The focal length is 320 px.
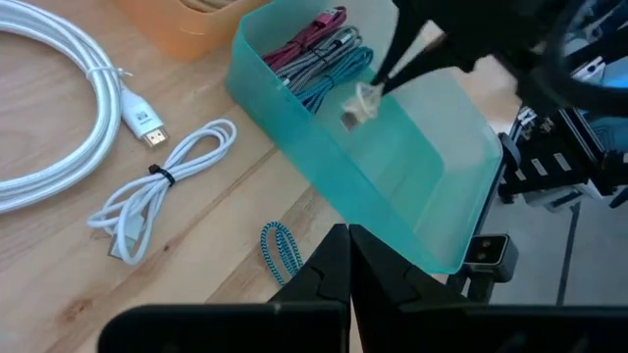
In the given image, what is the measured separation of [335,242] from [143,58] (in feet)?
0.747

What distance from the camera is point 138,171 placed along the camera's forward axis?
0.706 feet

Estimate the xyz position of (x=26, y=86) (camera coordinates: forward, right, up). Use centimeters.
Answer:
(19.4, -17.9, 5.8)

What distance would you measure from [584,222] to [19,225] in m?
3.100

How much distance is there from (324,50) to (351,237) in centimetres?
26.5

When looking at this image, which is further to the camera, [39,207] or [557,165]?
[557,165]

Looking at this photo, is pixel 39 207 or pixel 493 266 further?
pixel 493 266

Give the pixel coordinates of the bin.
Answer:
[392,211]

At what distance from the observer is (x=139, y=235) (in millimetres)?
198

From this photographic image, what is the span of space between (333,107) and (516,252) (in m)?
0.250

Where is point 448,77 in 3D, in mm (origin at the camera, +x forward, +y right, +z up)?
(326, 136, 105)

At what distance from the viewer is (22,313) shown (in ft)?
0.554

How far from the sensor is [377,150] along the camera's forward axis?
34.0 centimetres

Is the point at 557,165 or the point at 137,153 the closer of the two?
the point at 137,153

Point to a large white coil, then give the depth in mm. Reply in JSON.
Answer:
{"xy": [58, 127], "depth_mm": 198}

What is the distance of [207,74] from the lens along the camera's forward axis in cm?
26.0

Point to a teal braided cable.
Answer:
[281,250]

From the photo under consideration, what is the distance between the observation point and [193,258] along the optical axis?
0.719 feet

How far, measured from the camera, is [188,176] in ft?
0.758

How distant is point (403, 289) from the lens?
63mm
